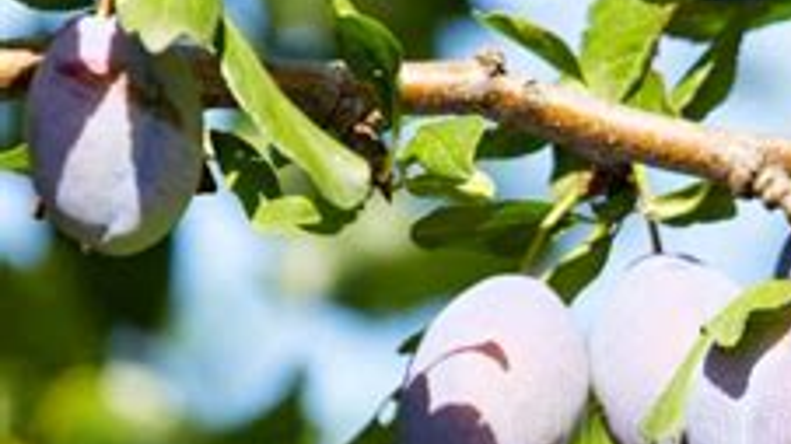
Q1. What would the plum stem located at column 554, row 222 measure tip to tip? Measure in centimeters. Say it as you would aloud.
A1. Two centimetres.

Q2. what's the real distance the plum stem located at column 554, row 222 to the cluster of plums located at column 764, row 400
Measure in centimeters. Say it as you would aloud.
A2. Nine centimetres.

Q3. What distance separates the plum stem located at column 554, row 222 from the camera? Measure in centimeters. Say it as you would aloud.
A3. One hundred one centimetres.

